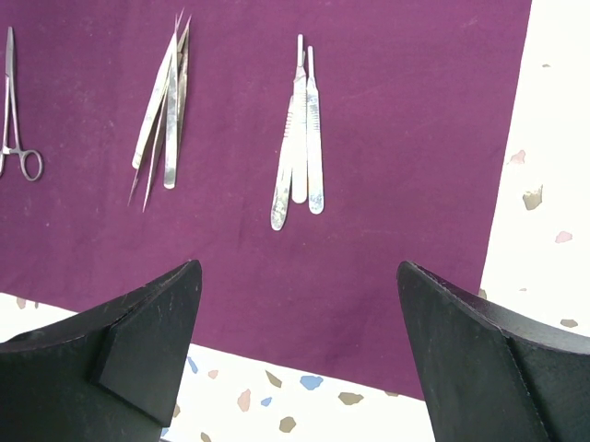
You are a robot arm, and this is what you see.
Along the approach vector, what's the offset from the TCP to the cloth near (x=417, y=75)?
16.3 centimetres more.
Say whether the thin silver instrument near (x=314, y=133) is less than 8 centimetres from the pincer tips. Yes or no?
no
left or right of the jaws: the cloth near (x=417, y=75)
Right, no doubt.
